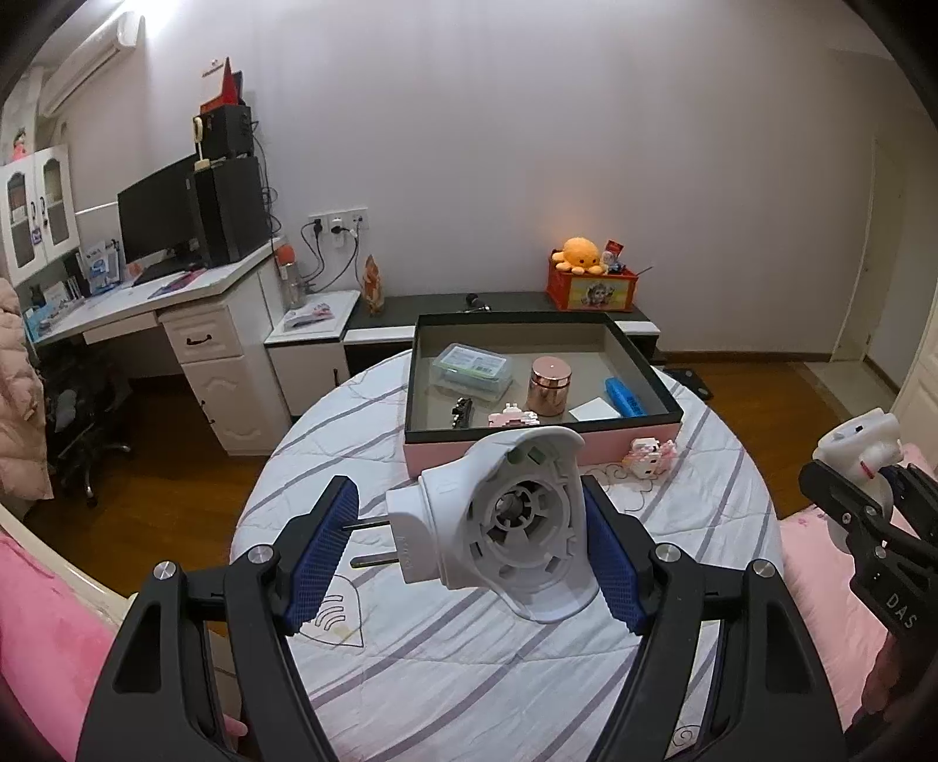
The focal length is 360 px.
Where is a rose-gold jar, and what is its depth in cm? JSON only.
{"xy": [549, 387], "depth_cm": 37.5}
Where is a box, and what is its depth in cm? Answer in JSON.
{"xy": [591, 342], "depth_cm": 51.4}
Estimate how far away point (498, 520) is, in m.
0.100
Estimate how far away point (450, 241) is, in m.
1.363
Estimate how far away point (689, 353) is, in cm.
173.6
